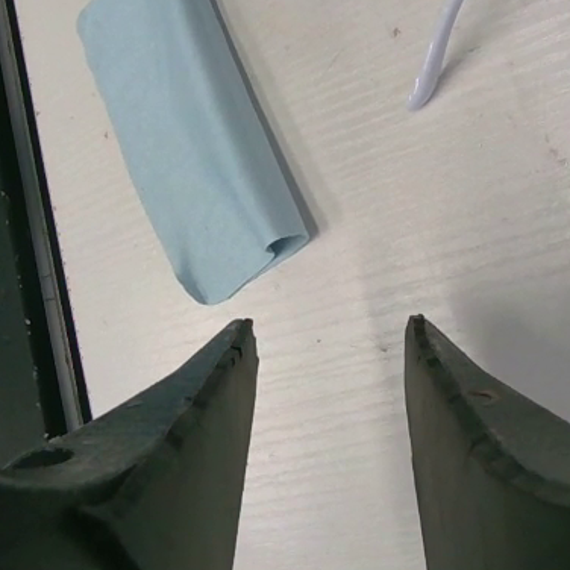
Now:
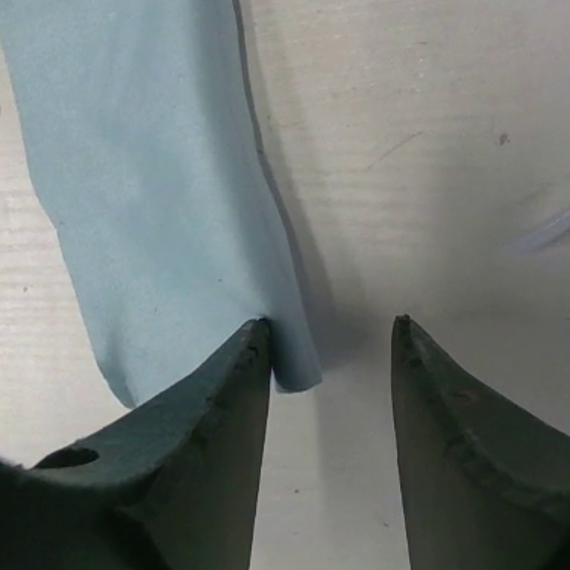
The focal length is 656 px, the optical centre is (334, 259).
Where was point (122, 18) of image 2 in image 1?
[161, 51]
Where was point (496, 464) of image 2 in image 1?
on the gripper
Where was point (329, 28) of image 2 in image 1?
[274, 6]
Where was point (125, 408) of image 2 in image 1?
[202, 310]
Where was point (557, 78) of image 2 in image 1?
out of view
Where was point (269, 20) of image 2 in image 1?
[239, 16]
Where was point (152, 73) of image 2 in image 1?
[181, 77]
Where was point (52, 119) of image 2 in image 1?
[134, 128]
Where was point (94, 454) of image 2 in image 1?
on the gripper
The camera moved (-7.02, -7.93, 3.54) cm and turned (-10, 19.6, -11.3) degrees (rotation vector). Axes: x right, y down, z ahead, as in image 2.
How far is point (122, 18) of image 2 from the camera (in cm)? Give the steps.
Same point in image 1: (161, 51)
Lens distortion: small
Without the rotation = (161, 51) rotated by (10, -19.6, 11.3) degrees = (-70, -197)
Shift in y = -197 - 18 = -215 px
Pixels from centre = -197 - 259 = -456 px
Depth = (focal length × move down - pixels from centre × move ahead) / shift = (656 × (-7.93) - (-456) × 3.54) / (-215) = (-5202.08 - (-1614.24)) / (-215) = -3587.84 / (-215) = 16.7 cm
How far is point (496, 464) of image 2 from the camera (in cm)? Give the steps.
Same point in image 1: it moves with the camera, so can't triangulate
Depth by eye ≈ 6.9 cm
